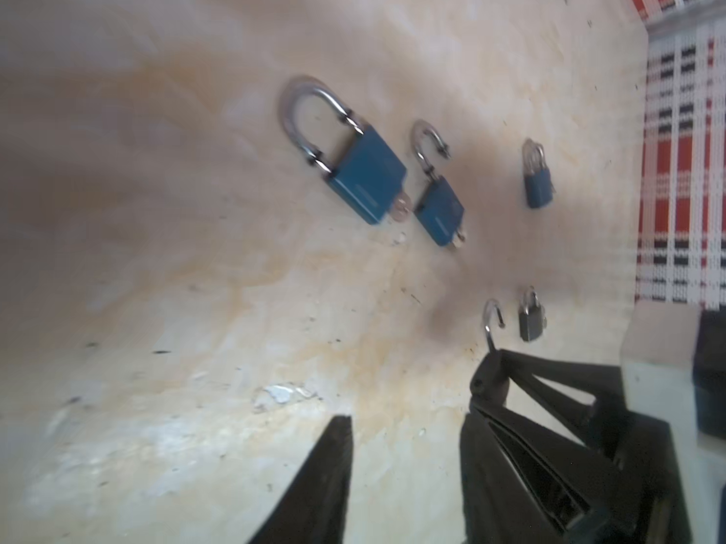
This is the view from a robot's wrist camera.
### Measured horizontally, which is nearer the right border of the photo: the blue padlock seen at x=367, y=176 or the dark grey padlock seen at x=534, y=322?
The dark grey padlock.

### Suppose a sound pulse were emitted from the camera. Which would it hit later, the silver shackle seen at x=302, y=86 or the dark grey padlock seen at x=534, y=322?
The dark grey padlock.

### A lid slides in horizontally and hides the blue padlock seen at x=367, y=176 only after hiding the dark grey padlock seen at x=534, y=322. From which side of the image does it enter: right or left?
Right.

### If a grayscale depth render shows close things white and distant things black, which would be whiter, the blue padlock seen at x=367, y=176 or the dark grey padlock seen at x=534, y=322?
The blue padlock.

